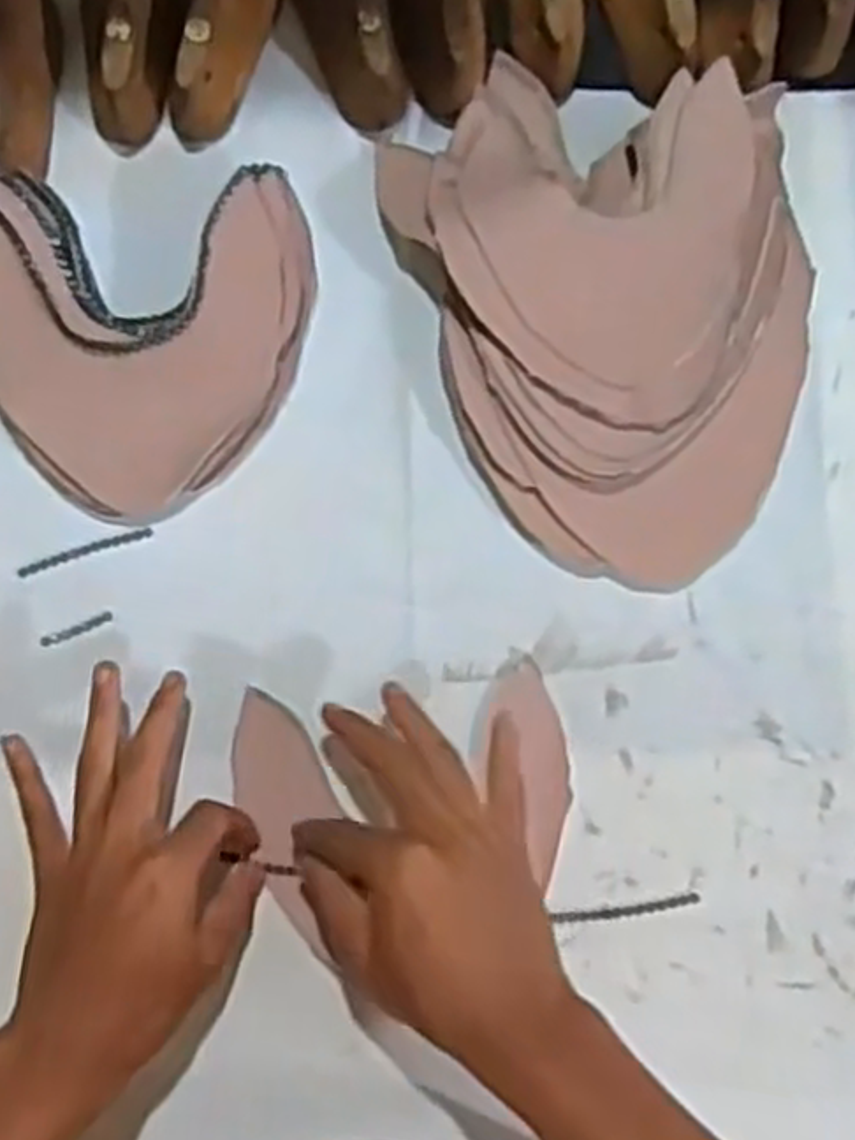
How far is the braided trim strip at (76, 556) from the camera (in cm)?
64.6
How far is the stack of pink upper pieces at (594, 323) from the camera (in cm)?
64.7
